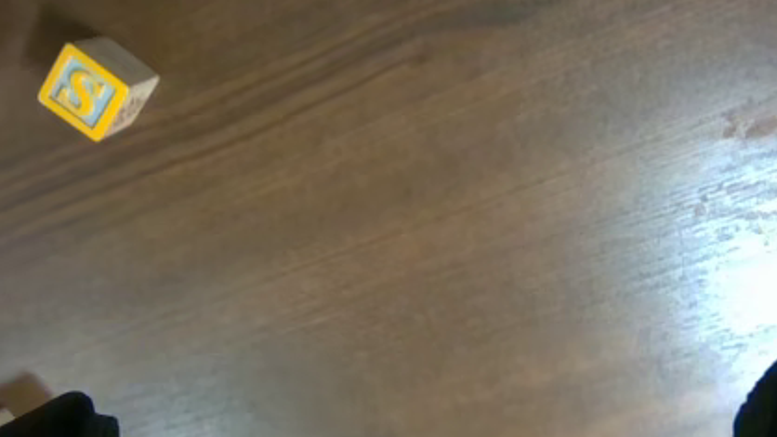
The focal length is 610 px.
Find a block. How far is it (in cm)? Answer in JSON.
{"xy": [101, 82], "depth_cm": 24.9}
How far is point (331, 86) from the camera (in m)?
0.276
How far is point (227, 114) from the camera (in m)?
0.284
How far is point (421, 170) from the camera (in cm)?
28.8
